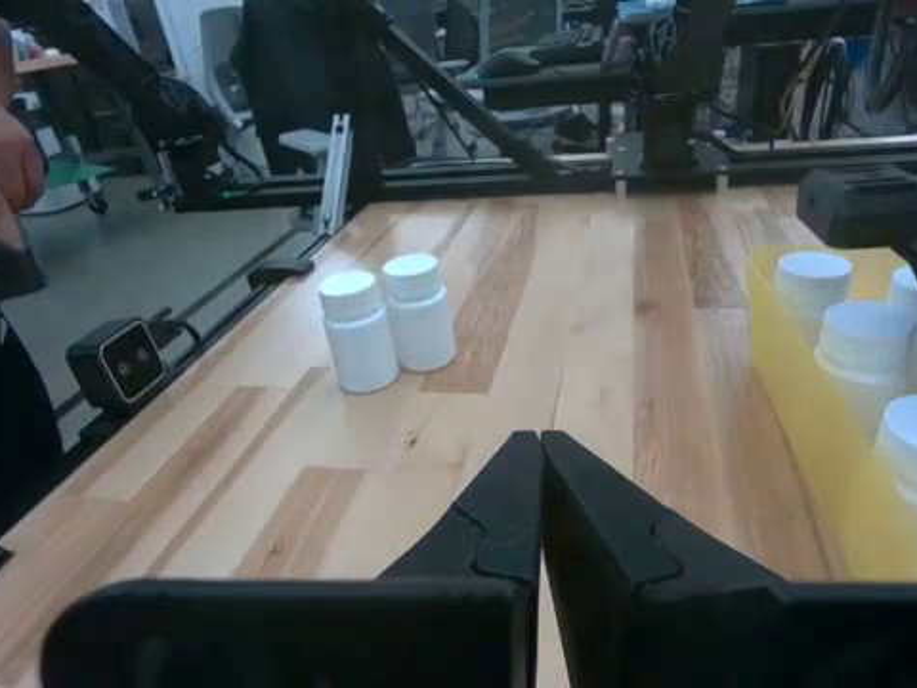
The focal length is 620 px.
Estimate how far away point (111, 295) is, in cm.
267.1
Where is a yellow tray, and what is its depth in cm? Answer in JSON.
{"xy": [862, 509], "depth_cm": 22.2}
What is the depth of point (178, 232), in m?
3.37
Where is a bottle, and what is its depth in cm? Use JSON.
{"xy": [356, 314], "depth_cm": 37.3}
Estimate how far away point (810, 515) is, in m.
0.28
